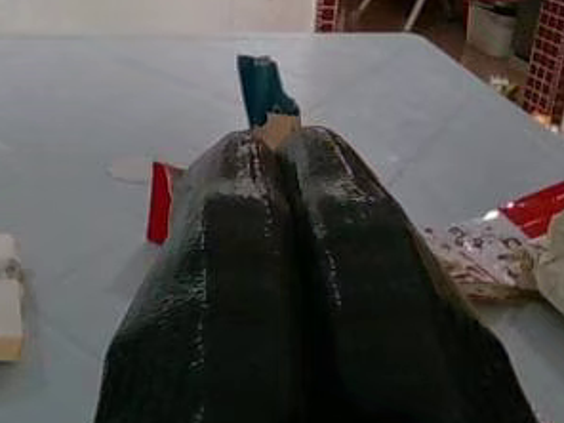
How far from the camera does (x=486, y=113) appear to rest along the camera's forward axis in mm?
748

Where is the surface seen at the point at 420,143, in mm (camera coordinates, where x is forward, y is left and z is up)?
(661, -116, 58)

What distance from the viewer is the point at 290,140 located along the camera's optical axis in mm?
97

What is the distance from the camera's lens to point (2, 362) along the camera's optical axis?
0.36 metres

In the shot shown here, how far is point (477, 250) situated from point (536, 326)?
2.40 inches

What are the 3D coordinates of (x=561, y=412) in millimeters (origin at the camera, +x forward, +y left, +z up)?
(380, -126, -90)

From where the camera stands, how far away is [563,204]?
1.767 feet

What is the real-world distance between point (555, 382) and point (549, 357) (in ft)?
0.07

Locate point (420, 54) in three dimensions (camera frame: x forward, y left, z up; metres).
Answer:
(0.904, -0.161, 0.184)

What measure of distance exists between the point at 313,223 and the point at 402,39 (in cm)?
91.7

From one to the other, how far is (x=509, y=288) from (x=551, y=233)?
38 mm

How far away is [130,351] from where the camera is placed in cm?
6.4

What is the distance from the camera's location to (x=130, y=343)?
0.07 meters

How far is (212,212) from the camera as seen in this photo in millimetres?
72

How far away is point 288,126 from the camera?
10.9cm

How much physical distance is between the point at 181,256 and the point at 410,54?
0.87 metres

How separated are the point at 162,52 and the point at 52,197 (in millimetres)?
373

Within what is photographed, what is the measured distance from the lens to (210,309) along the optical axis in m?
0.06
